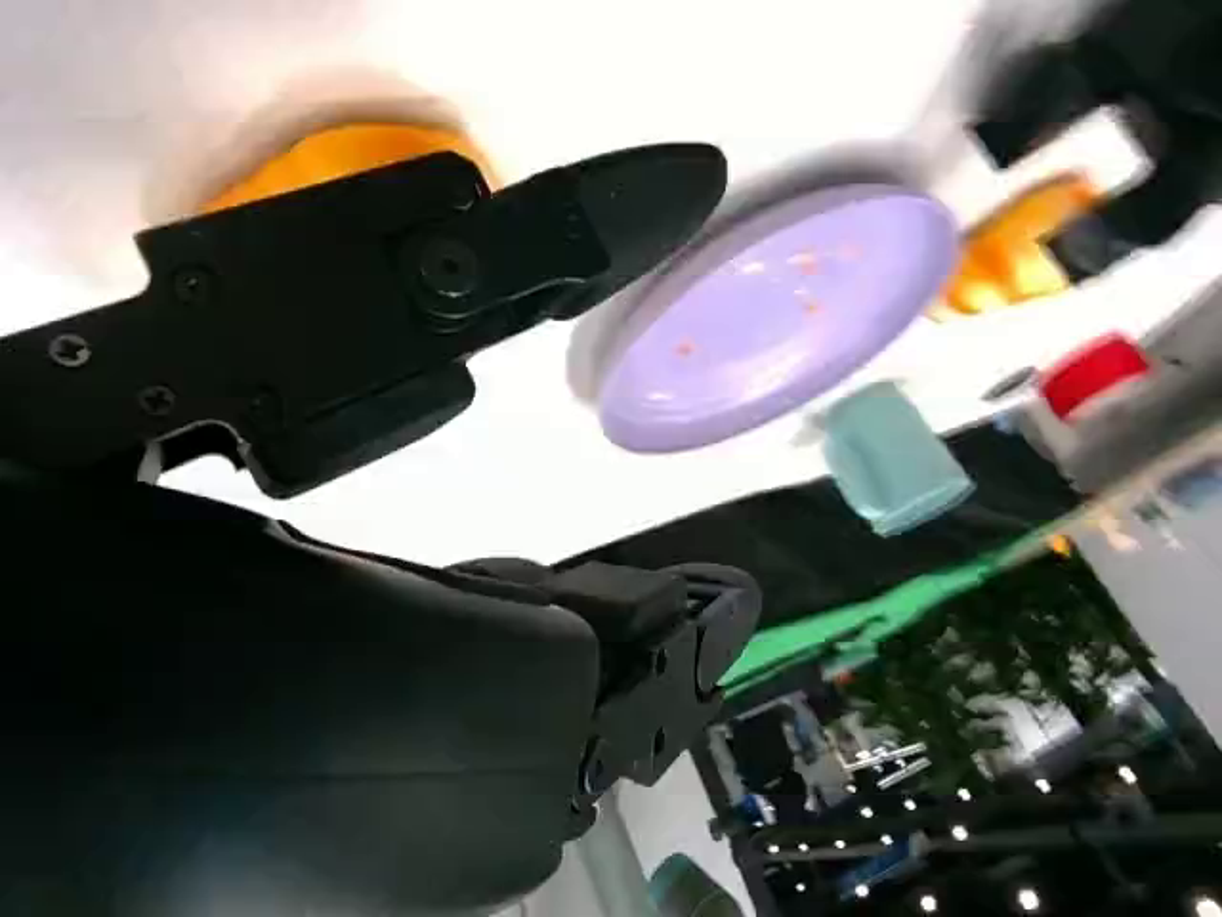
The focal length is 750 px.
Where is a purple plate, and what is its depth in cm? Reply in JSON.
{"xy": [776, 316], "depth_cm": 39.7}
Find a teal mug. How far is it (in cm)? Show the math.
Pixel: (886, 461)
Opposite edges: (843, 495), (928, 428)
Apparent span = √((928 - 843)² + (495 - 428)²) = 108 px
True span ≈ 8.4 cm
Depth = focal length × true span / apparent span = 750 × 8.4 / 108 = 58.3 cm
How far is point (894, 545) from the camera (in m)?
1.022
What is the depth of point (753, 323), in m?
0.395
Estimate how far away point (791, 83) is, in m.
0.254
